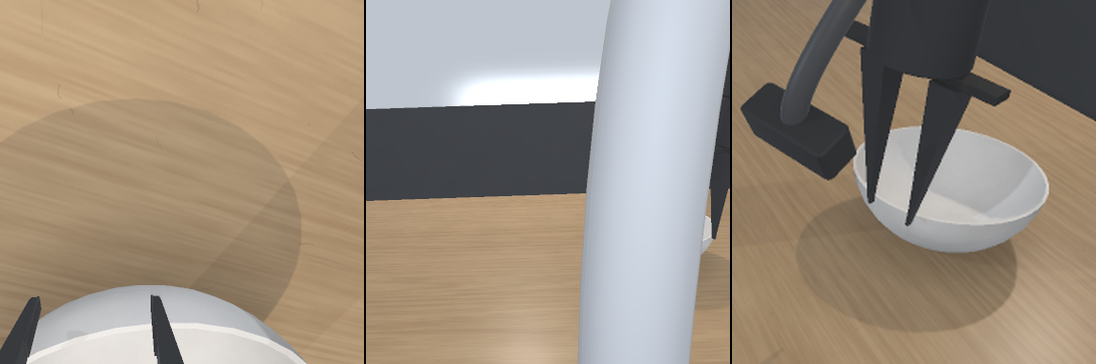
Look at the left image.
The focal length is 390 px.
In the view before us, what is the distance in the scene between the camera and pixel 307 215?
0.709 feet

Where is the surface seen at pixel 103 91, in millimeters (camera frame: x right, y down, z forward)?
(-33, -38, 159)

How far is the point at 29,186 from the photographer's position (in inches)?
6.78

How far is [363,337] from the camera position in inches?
10.96

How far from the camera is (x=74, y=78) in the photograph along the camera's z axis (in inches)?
6.06

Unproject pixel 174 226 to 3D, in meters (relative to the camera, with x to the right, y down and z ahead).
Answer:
(-0.004, 0.022, 0.201)

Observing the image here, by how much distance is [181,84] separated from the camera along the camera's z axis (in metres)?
0.17

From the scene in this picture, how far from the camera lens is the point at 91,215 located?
187 mm

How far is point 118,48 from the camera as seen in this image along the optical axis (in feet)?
0.50

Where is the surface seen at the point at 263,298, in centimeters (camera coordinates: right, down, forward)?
(4.7, 6.9, 24.0)

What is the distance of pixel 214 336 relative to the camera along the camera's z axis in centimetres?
23.6

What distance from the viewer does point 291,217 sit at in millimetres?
214
